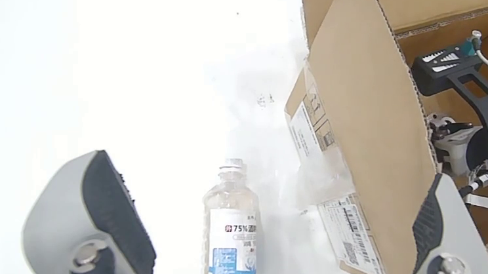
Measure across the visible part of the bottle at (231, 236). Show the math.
Real span ≈ 6.2 cm
Opposite edges: (203, 236), (256, 237)
Span in the image = √((256 - 203)² + (237 - 236)²) = 53 px
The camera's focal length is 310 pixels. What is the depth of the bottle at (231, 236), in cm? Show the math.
Depth = focal length · real span / span in the image = 310 · 6.2 / 53 = 36.3 cm
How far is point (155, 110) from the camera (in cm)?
42.5
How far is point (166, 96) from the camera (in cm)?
43.0
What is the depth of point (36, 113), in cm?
40.2
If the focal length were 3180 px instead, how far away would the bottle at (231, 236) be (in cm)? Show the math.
Depth = focal length · real span / span in the image = 3180 · 6.2 / 53 = 372.0 cm
